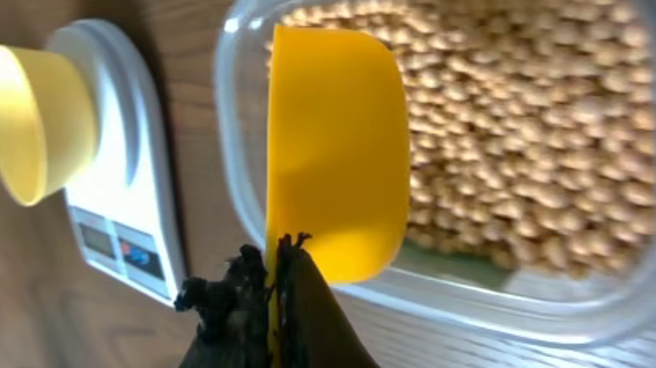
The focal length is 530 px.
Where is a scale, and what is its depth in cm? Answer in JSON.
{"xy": [118, 191], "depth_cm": 39.2}
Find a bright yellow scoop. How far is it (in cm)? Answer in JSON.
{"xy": [337, 119], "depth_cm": 11.7}
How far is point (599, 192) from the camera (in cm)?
14.2
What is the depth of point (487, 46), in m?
0.167
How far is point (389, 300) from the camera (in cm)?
18.1
